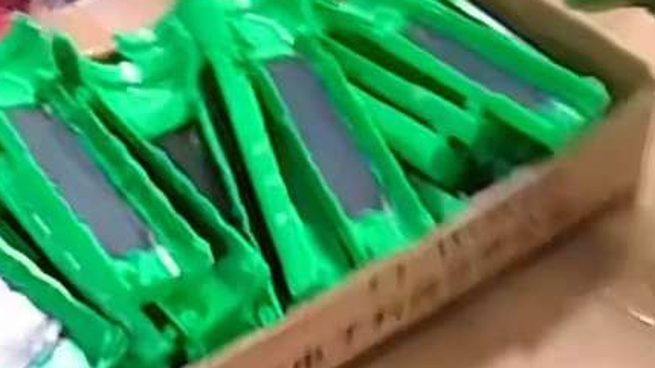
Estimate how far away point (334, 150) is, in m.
0.435
